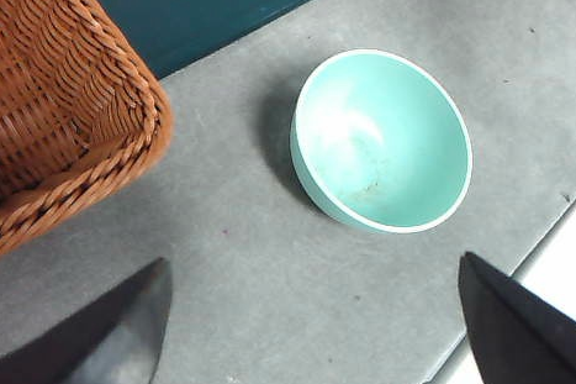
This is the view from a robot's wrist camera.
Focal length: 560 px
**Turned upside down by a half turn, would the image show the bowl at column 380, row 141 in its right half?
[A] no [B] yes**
A

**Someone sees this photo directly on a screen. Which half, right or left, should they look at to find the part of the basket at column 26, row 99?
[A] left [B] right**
A

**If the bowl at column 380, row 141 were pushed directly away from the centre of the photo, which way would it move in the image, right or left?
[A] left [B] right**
B

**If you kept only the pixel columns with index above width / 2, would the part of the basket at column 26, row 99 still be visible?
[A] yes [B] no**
B

